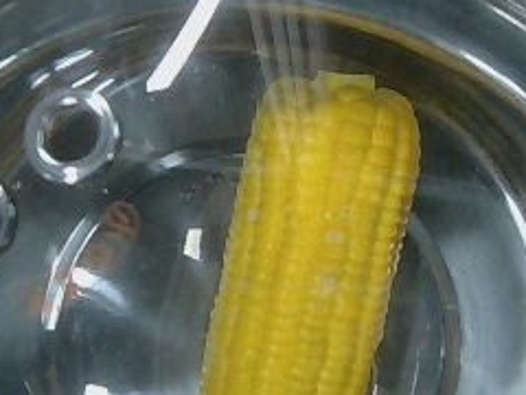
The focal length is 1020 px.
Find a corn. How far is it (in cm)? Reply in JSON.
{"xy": [329, 178], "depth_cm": 27.0}
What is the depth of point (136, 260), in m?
0.314
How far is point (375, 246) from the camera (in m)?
0.277
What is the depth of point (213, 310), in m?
0.294
